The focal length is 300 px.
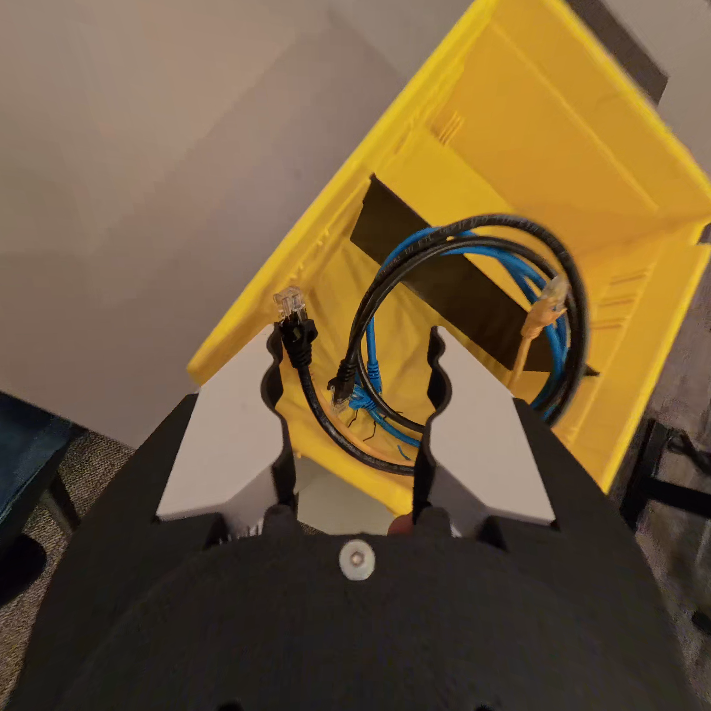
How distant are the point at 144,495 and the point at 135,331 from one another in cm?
17.8

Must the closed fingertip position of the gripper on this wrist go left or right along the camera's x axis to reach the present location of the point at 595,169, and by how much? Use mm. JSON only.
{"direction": "right", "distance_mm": 179}

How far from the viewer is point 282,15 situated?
0.235 metres

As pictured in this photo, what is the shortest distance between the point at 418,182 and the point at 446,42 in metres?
0.107

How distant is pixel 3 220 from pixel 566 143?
38.1cm

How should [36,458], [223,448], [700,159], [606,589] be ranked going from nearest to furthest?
[606,589], [223,448], [36,458], [700,159]

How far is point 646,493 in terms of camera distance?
1.182 m

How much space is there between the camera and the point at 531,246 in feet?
0.941

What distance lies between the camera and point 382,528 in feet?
0.783

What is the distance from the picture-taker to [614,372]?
197mm

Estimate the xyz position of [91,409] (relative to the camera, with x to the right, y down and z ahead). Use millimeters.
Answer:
(-169, 35, 191)

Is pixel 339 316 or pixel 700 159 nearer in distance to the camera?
pixel 339 316

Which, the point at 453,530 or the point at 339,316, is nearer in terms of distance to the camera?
the point at 453,530

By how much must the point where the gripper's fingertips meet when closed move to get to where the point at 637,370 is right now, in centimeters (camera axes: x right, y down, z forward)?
(17.6, 2.4, 3.3)

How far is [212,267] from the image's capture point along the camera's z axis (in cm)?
21.4

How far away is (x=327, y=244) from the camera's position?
0.591 feet

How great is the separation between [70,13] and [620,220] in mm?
422

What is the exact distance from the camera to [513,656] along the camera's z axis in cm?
4.0

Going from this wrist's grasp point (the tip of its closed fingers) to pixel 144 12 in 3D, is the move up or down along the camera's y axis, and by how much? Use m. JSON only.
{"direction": "up", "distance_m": 0.226}

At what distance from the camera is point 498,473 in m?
0.068

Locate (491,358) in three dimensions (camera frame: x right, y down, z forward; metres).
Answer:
(0.123, 0.003, 0.268)

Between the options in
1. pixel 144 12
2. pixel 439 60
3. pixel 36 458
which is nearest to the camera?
pixel 439 60

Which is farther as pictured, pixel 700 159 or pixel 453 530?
pixel 700 159

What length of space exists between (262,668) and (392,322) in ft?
0.726

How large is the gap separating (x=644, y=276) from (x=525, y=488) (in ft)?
0.824

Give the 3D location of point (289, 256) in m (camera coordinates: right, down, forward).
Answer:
(-0.029, -0.044, 0.132)

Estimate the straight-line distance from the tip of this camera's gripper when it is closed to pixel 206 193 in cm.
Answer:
16.2
